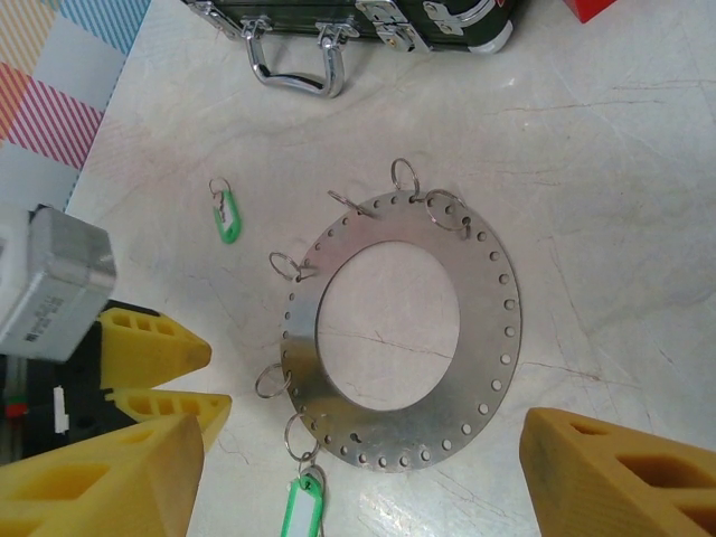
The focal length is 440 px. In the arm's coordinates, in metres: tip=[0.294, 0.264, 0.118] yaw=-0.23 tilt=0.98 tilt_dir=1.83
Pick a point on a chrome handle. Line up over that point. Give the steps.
Chrome handle: pixel (333, 36)
Spot straight below the gripper: (515, 435)
Gap right in the picture: about -0.064 m
Gap up in the picture: about 0.221 m
Picture right, in the arm's axes = (cos(yaw), sin(yaw)) = (cos(-0.23), sin(-0.23)) = (0.974, -0.228)
Picture up, in the arm's axes = (-sin(yaw), cos(yaw)) = (0.228, 0.974)
Move = gap right * picture right + gap up * picture up = -0.064 * (0.974, -0.228) + 0.221 * (0.228, 0.974) = (-0.012, 0.230) m
Target = tip + move = (0.294, 0.264) + (-0.012, 0.230) = (0.282, 0.494) m
Distance to move = sqrt((-0.012)^2 + 0.230^2) = 0.230 m
Already lined up (within 0.02 m)? 0.230 >= 0.02, so no
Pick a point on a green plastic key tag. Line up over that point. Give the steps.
Green plastic key tag: pixel (227, 217)
Spot straight below the gripper: (515, 435)
Gap right in the picture: about -0.191 m
Gap up in the picture: about 0.155 m
Picture right, in the arm's axes = (cos(yaw), sin(yaw)) = (cos(-0.23), sin(-0.23)) = (0.974, -0.228)
Picture up, in the arm's axes = (-sin(yaw), cos(yaw)) = (0.228, 0.974)
Move = gap right * picture right + gap up * picture up = -0.191 * (0.974, -0.228) + 0.155 * (0.228, 0.974) = (-0.151, 0.195) m
Target = tip + move = (0.294, 0.264) + (-0.151, 0.195) = (0.143, 0.459) m
Distance to move = sqrt((-0.151)^2 + 0.195^2) = 0.247 m
Already lined up (within 0.02 m)? 0.247 >= 0.02, so no
